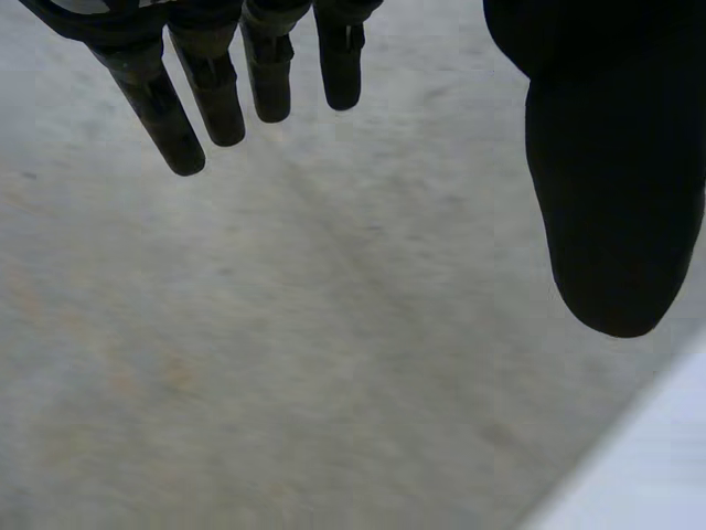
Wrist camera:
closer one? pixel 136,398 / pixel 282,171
Pixel 136,398 is nearer.
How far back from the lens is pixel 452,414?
It's 56.4cm away.
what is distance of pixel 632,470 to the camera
Around 49.2cm.
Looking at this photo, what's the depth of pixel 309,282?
Depth: 58.7cm.
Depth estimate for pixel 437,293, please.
About 61.4cm from the camera.
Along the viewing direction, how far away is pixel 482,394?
57.9cm or so.
